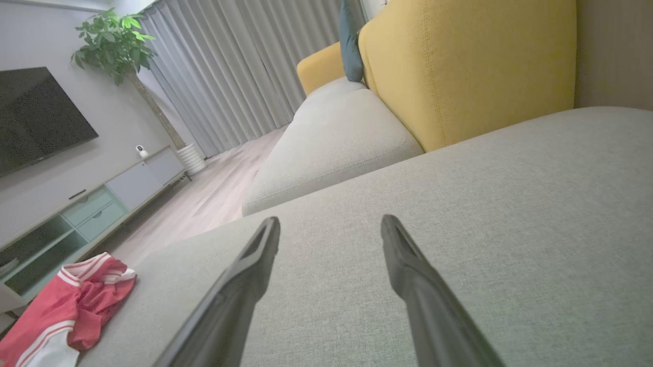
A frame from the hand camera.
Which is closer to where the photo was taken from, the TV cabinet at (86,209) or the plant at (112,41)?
the TV cabinet
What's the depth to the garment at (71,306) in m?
0.39m
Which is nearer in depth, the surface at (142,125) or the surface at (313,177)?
the surface at (313,177)
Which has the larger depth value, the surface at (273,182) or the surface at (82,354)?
the surface at (273,182)
